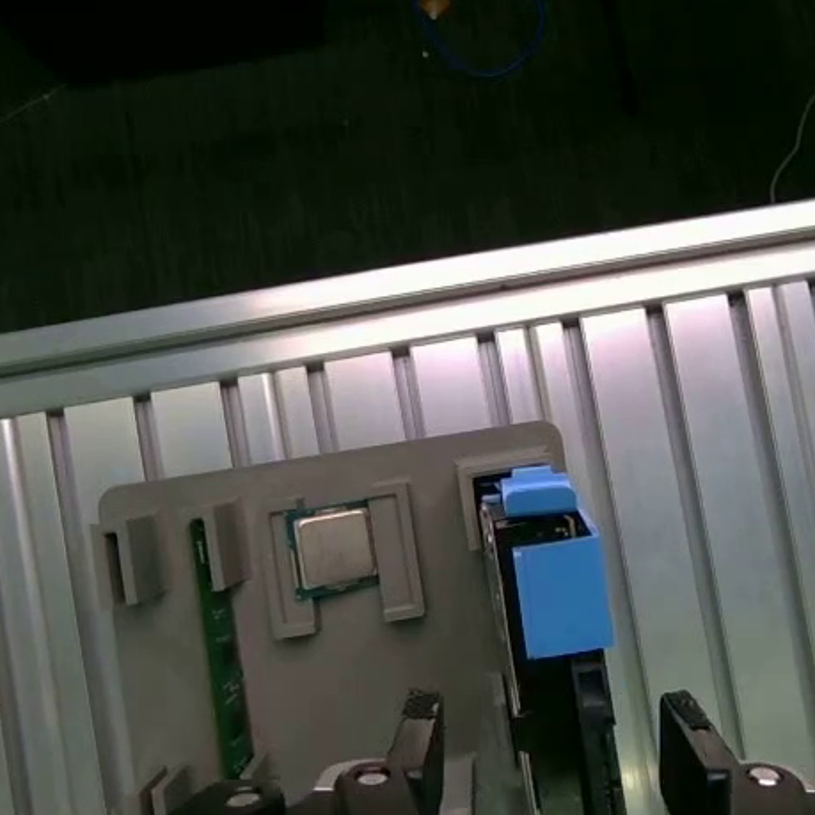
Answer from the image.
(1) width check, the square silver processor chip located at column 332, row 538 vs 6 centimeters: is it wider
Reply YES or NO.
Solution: NO
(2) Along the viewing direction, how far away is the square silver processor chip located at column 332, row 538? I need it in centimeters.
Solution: 30.0 centimeters
